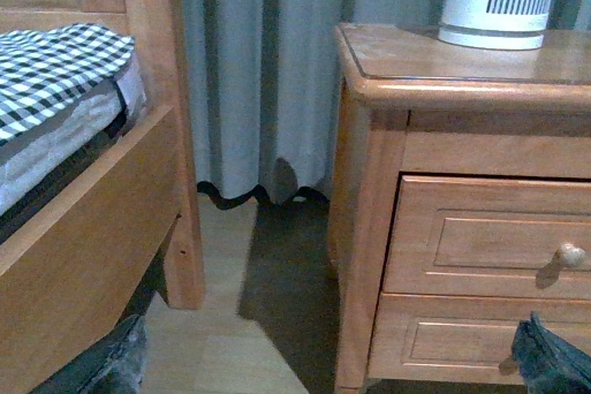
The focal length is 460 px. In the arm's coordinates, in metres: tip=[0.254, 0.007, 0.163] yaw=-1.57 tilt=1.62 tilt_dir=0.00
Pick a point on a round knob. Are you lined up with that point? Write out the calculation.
Round knob: pixel (570, 255)
Spot straight below the gripper: below the picture
Error right in the picture ~ 0.281 m
Error up in the picture ~ 0.316 m
Picture right, in the arm's axes = (cos(yaw), sin(yaw)) = (cos(-1.57), sin(-1.57)) = (0.001, -1.000)
Picture up, in the arm's axes = (-sin(yaw), cos(yaw)) = (1.000, 0.001)
Move = error right * picture right + error up * picture up = 0.281 * (0.001, -1.000) + 0.316 * (1.000, 0.001) = (0.316, -0.281) m
New position = tip + move = (0.254, 0.007) + (0.316, -0.281) = (0.570, -0.274) m
Length of the move = sqrt(0.316**2 + (-0.281)**2) = 0.423 m
Lined up (within 0.02 m)? 0.423 >= 0.02, so no
